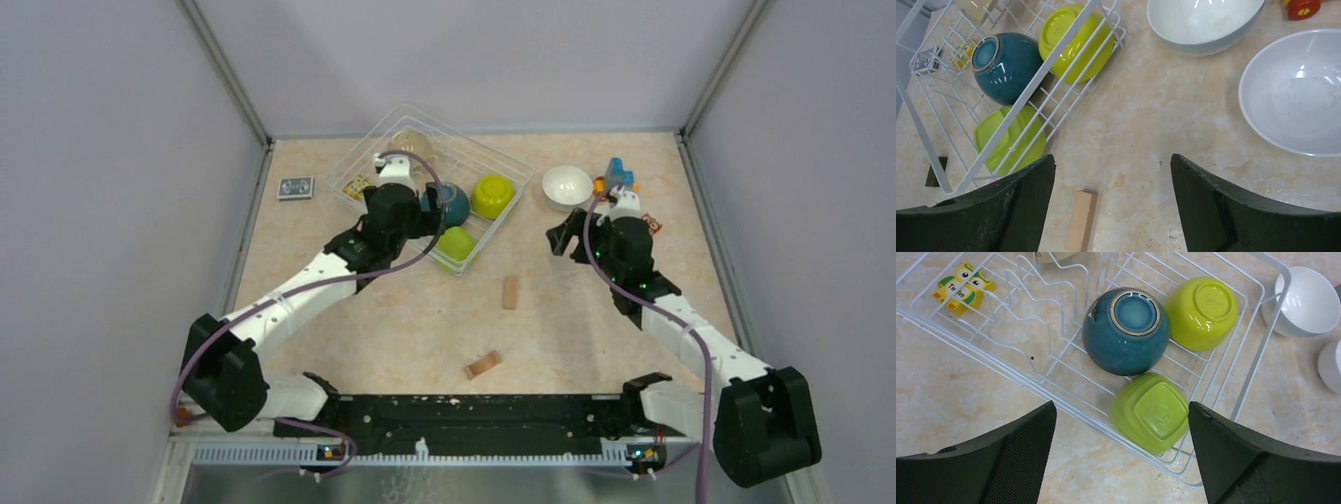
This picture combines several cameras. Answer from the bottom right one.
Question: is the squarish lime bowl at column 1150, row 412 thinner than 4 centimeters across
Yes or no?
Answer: no

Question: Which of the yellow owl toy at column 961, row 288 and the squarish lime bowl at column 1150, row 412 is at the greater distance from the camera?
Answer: the yellow owl toy

